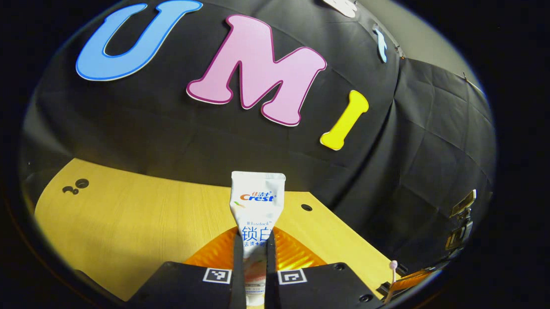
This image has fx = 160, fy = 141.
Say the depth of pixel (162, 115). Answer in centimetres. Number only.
32.4
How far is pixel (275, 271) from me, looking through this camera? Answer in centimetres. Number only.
6.9
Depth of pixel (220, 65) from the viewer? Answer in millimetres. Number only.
317
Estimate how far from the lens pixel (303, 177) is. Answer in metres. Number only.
0.687
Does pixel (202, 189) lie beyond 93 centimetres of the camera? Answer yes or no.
no
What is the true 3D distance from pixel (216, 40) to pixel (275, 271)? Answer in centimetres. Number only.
46.6
